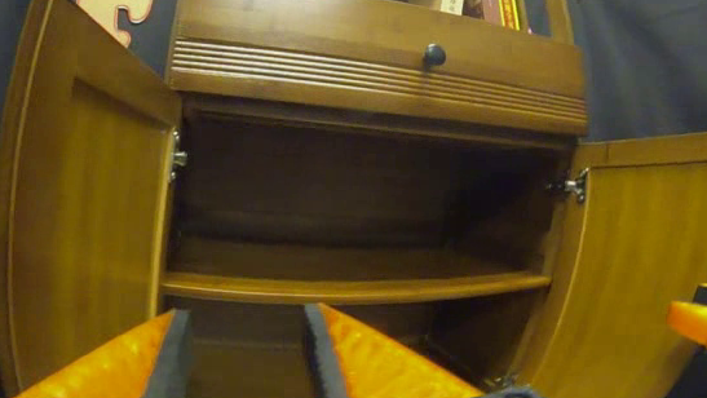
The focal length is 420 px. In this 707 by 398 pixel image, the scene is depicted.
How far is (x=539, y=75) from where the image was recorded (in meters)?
0.443

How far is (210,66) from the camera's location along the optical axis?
0.327 meters

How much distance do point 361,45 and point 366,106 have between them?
6.6cm

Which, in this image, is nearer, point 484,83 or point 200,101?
point 200,101

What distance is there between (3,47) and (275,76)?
727mm

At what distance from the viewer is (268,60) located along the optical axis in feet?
1.120

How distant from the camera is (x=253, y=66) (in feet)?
1.111

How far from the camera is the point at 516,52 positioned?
0.429 metres

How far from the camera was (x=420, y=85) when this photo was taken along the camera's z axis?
1.297ft

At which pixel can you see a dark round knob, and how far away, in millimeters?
[433, 56], 385 millimeters

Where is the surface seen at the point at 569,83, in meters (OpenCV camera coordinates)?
(0.285, -0.144, 0.460)

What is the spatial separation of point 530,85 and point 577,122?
0.315ft

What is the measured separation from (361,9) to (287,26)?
7.7 cm

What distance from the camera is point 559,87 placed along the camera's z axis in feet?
1.494

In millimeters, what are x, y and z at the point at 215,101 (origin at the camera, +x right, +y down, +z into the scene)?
(-122, -98, 343)

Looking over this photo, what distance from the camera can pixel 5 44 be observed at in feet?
1.897
